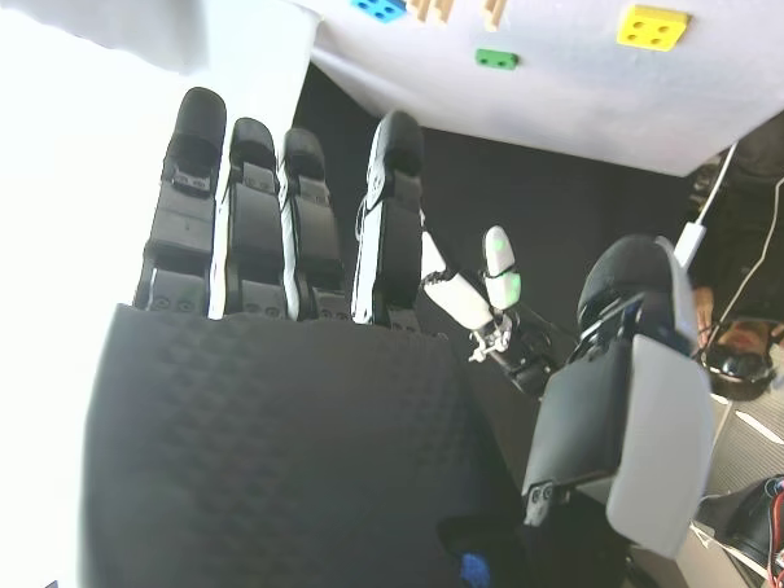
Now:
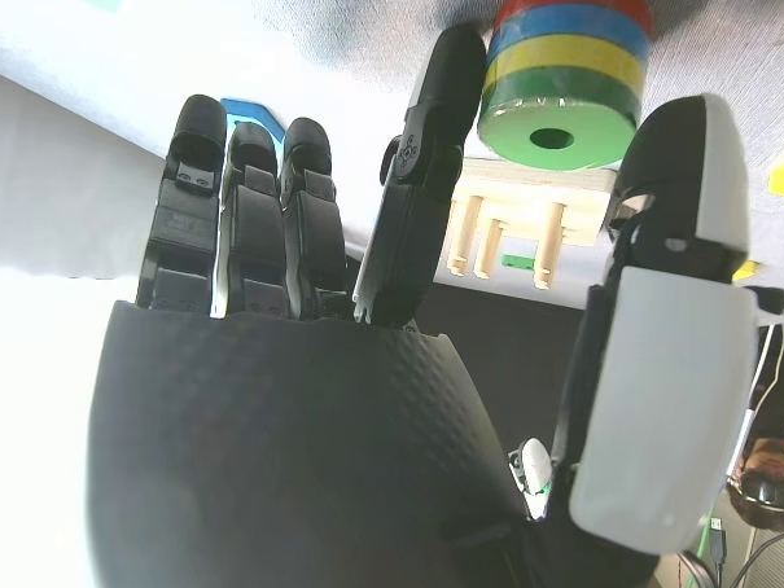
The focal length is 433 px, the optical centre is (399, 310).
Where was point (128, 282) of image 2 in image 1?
[127, 57]
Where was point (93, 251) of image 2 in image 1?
[93, 14]
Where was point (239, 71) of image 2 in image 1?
out of view
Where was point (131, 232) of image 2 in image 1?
[126, 3]
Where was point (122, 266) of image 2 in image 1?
[120, 37]
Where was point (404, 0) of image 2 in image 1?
out of view
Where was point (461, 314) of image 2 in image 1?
[449, 158]
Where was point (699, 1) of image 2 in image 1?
out of view
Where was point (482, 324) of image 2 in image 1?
[469, 169]
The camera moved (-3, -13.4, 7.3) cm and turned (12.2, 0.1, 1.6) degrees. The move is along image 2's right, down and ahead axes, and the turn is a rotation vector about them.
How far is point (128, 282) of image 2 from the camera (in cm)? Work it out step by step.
In image 1: (127, 57)
Lens distortion: too large to triangulate
Depth by eye ≈ 42.3 cm
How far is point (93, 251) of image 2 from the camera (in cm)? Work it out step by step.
In image 1: (93, 14)
Lens distortion: too large to triangulate
Depth by eye ≈ 38.1 cm
